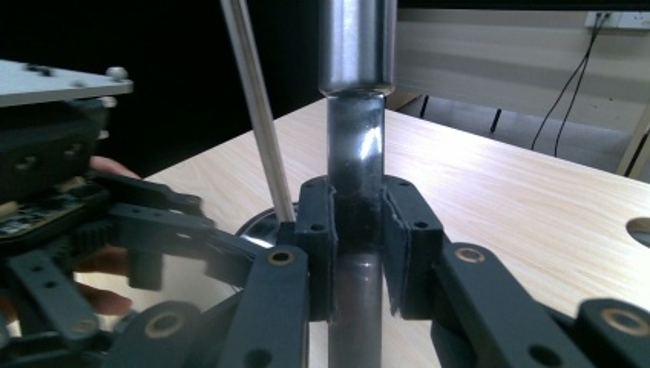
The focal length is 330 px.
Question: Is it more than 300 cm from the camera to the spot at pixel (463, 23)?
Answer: No

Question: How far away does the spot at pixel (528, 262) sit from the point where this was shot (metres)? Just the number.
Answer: 0.301

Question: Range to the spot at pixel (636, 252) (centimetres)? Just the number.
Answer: 29.6

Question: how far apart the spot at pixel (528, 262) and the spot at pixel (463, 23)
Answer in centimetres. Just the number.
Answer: 129.1

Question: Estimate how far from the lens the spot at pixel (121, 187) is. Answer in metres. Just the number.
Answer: 0.169

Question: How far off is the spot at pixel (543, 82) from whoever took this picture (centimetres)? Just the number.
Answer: 121.9

